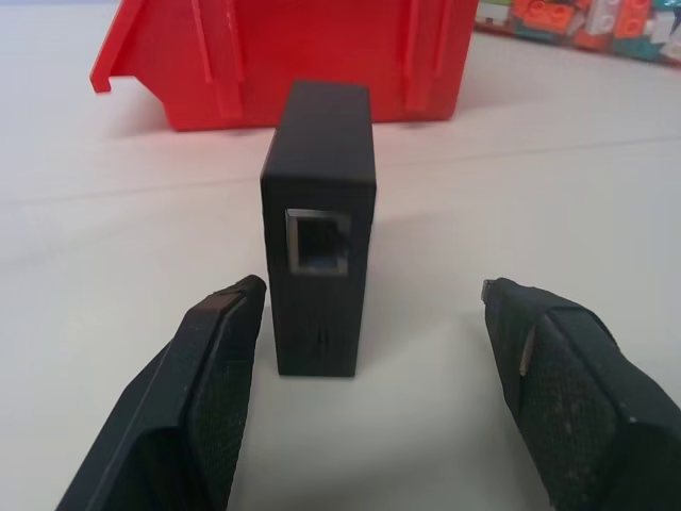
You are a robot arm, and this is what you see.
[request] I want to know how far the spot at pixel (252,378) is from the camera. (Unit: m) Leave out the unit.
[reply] 0.10
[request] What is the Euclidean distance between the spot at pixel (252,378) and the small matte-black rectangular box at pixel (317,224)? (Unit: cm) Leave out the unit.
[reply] 5
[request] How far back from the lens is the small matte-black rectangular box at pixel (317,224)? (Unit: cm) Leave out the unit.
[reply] 7
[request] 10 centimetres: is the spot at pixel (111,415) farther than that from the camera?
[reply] nope
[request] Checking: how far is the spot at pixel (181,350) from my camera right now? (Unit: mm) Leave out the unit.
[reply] 67
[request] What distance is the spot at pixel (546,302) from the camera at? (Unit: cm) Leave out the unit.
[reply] 8
